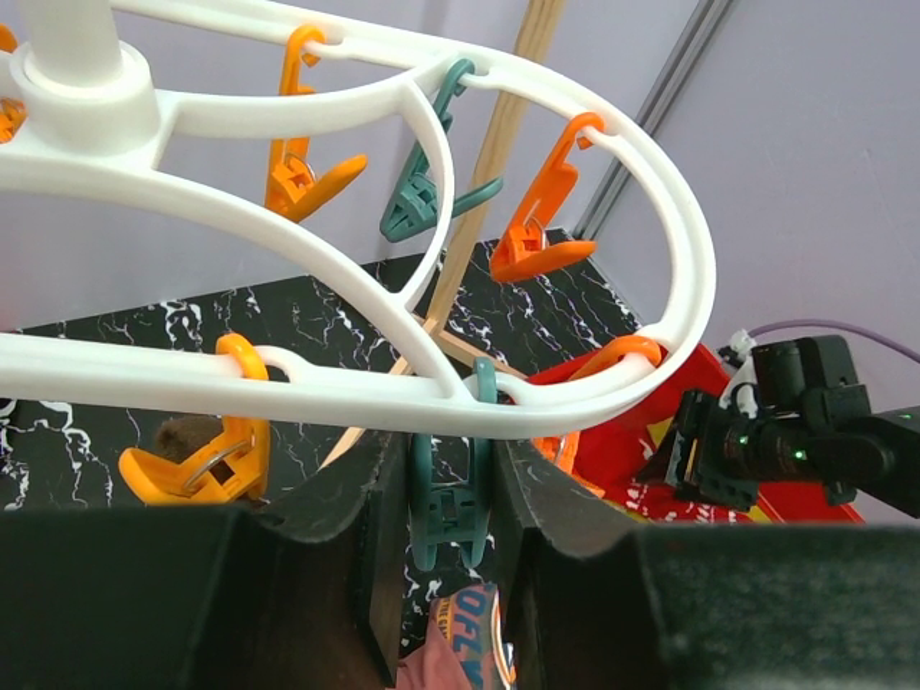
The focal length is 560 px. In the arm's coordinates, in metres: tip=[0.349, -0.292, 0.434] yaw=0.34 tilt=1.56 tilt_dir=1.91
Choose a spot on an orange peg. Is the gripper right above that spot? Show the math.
Orange peg: at (522, 258)
Going straight down, the gripper lands at: (325, 685)
Gap right in the image: about 0.025 m
Gap up in the image: about 0.079 m
Image right, in the arm's axes = (cos(yaw), sin(yaw)) = (cos(0.34), sin(0.34)) = (0.943, 0.333)
Image up, in the arm's axes = (-sin(yaw), cos(yaw)) = (-0.333, 0.943)
Move = gap right * image right + gap up * image up = 0.025 * (0.943, 0.333) + 0.079 * (-0.333, 0.943) = (-0.003, 0.083) m
New position = tip + move = (0.349, -0.292) + (-0.003, 0.083) = (0.346, -0.209) m
Length of the move = sqrt((-0.003)^2 + 0.083^2) = 0.083 m
Lined up (within 0.02 m)? 0.083 >= 0.02, so no
